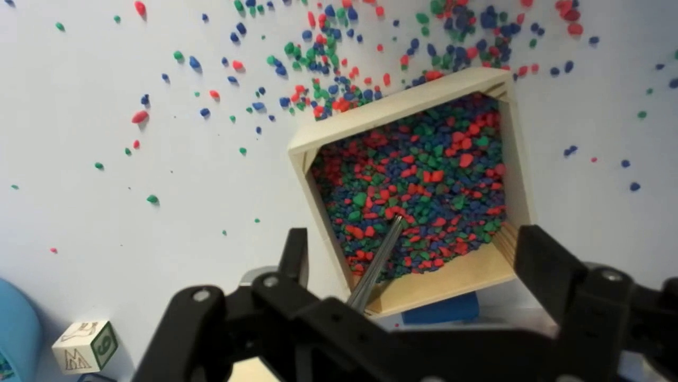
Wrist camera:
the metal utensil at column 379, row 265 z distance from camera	10.2 inches
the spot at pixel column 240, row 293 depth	4.7 inches
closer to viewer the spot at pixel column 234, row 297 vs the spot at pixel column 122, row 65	the spot at pixel column 234, row 297
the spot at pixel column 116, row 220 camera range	11.8 inches
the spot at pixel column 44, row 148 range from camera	10.9 inches
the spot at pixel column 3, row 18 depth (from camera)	9.7 inches
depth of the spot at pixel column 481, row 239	11.5 inches
